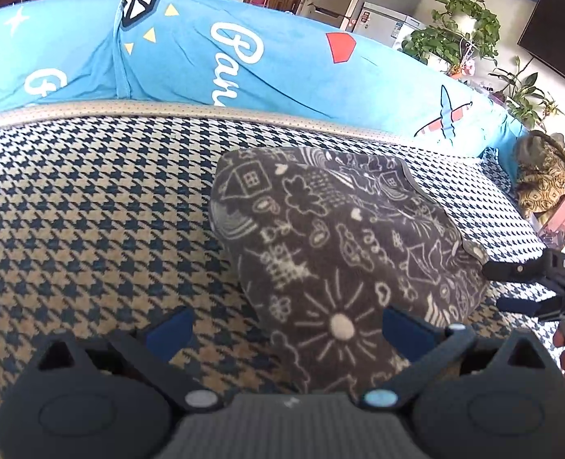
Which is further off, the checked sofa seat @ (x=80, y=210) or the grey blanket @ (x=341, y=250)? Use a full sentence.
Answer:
Given the checked sofa seat @ (x=80, y=210) and the grey blanket @ (x=341, y=250), the farther one from the lens is the checked sofa seat.
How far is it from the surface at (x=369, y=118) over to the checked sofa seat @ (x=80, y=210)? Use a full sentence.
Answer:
distance from the surface at (x=369, y=118) to the checked sofa seat @ (x=80, y=210) is roughly 49.3 centimetres
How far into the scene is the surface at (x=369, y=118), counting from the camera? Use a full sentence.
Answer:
The surface at (x=369, y=118) appears at a camera distance of 52.9 centimetres.
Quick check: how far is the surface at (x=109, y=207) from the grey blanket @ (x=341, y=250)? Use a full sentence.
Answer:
The vector from the surface at (x=109, y=207) to the grey blanket @ (x=341, y=250) has a length of 21.6 centimetres.
